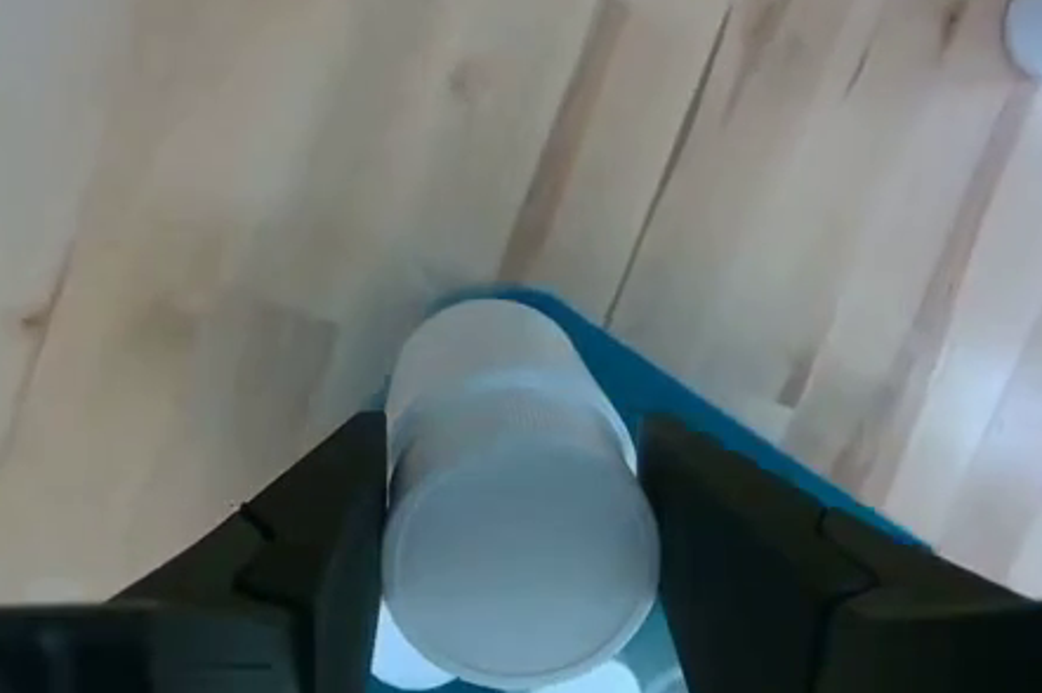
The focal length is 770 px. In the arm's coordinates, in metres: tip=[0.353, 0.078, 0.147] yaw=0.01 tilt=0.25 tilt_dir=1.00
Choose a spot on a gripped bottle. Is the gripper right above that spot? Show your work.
Gripped bottle: pixel (515, 491)
Going straight down, the gripper lands at: (527, 452)
Error right in the image ≈ -0.006 m
Error up in the image ≈ 0.001 m
Image right, in the arm's axes = (cos(yaw), sin(yaw)) = (cos(0.01), sin(0.01)) = (1.000, 0.010)
Image up, in the arm's axes = (-sin(yaw), cos(yaw)) = (-0.010, 1.000)
Move = error right × image right + error up × image up = -0.006 × (1.000, 0.010) + 0.001 × (-0.010, 1.000) = (-0.006, 0.001) m
Goal = tip + move = (0.353, 0.078) + (-0.006, 0.001) = (0.347, 0.079) m
Distance to move = √((-0.006)² + 0.001²) = 0.006 m
Lined up (within 0.02 m)? 0.006 < 0.02, so yes
